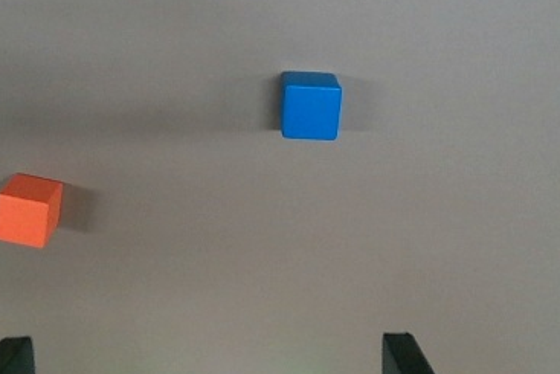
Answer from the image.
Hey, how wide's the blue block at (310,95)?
Around 0.049 meters.
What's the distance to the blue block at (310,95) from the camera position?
Around 0.511 meters.
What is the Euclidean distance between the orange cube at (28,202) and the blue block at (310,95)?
Around 0.280 meters.
